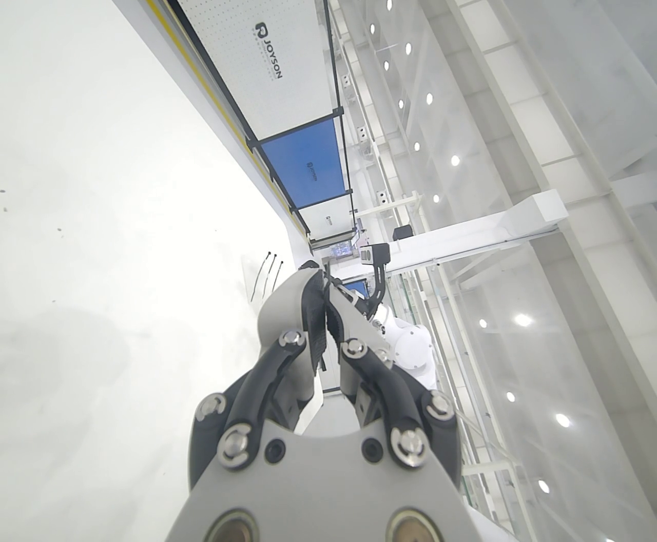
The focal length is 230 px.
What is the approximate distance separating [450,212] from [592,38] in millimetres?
2392

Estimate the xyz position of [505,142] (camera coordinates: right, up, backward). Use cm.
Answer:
(268.8, 199.2, -337.1)

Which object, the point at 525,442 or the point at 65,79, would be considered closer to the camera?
the point at 65,79

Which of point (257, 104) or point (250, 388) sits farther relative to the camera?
point (257, 104)

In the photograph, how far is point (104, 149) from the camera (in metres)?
0.196

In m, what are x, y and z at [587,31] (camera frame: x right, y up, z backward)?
(2.882, 2.699, -2.498)

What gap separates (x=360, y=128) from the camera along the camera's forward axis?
518.1 cm

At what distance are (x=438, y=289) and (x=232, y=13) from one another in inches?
190.91

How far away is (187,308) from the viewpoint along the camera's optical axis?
0.821 ft

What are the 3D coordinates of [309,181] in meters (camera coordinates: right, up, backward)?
(-0.144, 1.037, -2.464)

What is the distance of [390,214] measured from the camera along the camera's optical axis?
15.510ft

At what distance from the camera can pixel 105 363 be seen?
0.161 metres

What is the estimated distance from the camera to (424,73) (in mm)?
4367

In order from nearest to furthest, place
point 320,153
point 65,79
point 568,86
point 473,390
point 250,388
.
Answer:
point 250,388 → point 65,79 → point 320,153 → point 568,86 → point 473,390

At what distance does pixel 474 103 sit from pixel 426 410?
17.041 feet

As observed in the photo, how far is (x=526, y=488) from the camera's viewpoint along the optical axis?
12.363 ft

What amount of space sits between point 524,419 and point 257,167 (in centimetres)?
524.2

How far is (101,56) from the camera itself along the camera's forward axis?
0.214 m

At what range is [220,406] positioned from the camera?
0.072 metres

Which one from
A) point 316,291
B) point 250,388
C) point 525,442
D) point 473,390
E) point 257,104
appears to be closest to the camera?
point 250,388

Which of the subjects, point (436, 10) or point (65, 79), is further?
point (436, 10)

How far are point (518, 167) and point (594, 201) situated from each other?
3.327ft

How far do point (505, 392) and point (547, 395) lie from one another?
30.23 inches
